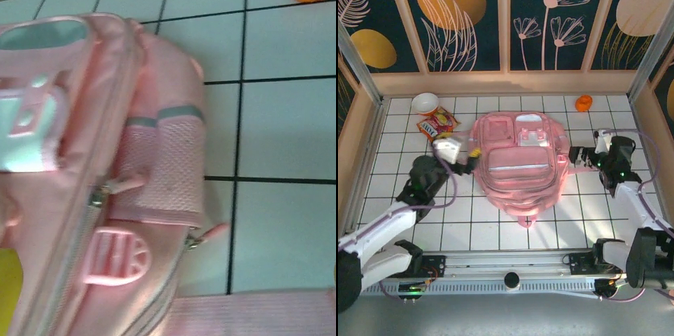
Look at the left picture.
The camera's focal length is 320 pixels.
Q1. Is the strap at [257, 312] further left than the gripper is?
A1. No.

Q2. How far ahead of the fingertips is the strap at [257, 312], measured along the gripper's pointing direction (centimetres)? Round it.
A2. 7 centimetres from the fingertips.

